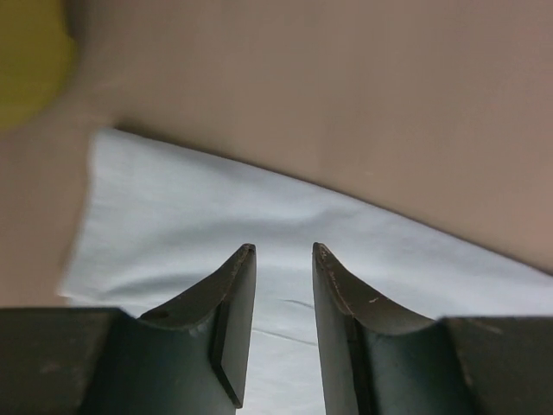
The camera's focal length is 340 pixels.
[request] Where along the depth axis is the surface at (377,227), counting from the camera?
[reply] 25.2 cm
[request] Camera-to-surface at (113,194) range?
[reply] 23.2 cm
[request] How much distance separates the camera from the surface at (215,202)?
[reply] 23.8 cm
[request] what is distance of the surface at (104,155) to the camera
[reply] 22.4 cm
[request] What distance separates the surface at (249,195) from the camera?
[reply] 23.8 cm
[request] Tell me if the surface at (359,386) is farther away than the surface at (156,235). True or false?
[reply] False
